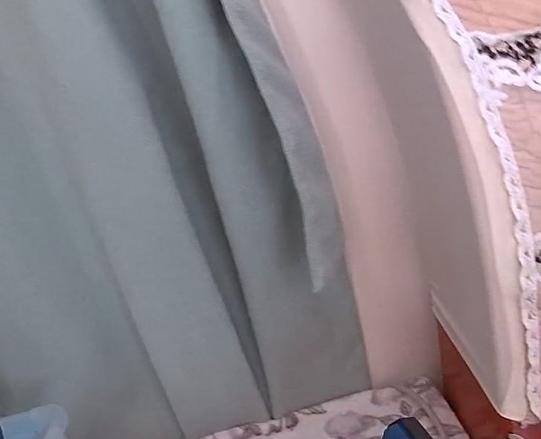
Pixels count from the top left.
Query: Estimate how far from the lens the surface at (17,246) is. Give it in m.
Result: Maybe 0.441 m.
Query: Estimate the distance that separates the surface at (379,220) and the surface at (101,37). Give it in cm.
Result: Around 33.2 cm.
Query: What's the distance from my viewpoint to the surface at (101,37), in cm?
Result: It's 37.8 cm away.
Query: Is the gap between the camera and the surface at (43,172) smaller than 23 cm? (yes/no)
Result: no
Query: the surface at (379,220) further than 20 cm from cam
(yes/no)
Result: yes
